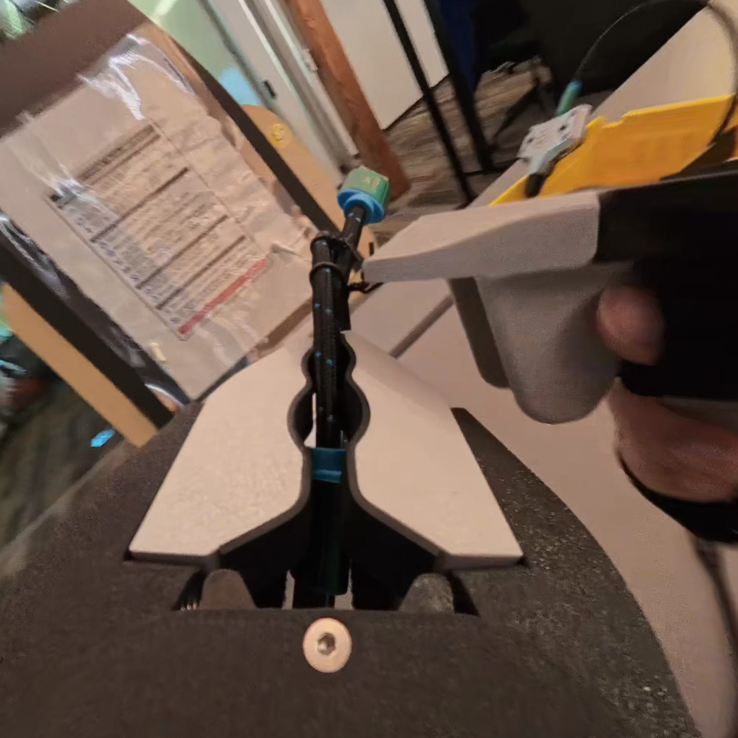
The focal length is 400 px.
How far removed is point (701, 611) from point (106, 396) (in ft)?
1.561

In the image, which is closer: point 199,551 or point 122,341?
point 199,551

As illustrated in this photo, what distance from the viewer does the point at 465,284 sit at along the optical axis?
13.4 centimetres

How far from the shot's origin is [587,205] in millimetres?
88

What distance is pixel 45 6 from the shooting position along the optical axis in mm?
2725

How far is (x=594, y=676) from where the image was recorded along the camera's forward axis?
0.176ft

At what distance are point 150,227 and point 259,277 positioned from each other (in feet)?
0.375

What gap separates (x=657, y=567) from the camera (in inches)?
10.61

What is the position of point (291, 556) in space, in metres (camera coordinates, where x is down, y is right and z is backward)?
(0.034, -0.015, -0.072)

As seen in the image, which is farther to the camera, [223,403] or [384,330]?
[384,330]

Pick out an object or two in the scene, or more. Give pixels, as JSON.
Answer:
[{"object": "black braided HDMI cable", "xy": [326, 302]}]

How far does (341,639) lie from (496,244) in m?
0.084

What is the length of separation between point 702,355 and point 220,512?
108 mm

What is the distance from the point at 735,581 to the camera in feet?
0.818

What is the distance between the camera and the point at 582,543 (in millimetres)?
70

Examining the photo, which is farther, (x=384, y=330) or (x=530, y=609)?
(x=384, y=330)

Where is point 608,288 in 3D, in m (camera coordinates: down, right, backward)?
(-0.019, 0.056, -0.101)

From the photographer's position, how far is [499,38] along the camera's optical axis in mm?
2432
